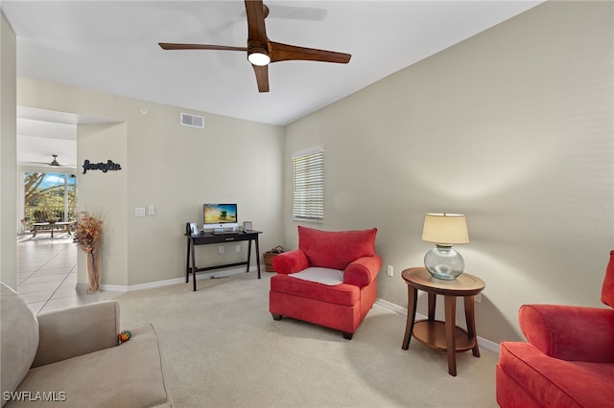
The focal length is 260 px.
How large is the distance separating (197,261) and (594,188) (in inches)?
177

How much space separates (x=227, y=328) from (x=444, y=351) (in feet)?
6.34

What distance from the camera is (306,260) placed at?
306cm

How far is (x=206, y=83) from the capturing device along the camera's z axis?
322cm

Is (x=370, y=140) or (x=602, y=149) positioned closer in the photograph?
(x=602, y=149)

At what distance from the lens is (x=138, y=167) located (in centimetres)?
374

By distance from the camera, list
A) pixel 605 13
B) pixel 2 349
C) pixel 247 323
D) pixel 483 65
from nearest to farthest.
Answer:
1. pixel 2 349
2. pixel 605 13
3. pixel 483 65
4. pixel 247 323

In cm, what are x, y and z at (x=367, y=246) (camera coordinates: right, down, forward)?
(66, 47, 285)

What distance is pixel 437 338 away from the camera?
2.12m

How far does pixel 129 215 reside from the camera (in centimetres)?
370

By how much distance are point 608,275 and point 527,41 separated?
5.70ft

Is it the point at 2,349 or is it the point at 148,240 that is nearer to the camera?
the point at 2,349

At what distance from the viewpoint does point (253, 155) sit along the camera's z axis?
15.6 ft

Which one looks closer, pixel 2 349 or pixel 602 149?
pixel 2 349

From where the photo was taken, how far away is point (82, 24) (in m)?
2.17

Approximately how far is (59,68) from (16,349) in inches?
125

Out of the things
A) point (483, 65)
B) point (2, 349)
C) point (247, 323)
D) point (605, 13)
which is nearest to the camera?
point (2, 349)

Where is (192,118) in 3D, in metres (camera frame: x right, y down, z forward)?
(-1.81, -1.35, 4.12)

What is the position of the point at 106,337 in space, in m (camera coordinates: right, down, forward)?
(-1.07, 0.71, 1.39)

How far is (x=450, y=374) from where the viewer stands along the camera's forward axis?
1.88 m

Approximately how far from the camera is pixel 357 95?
137 inches

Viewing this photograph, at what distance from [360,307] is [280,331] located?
2.62ft

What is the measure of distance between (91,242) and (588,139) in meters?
5.17
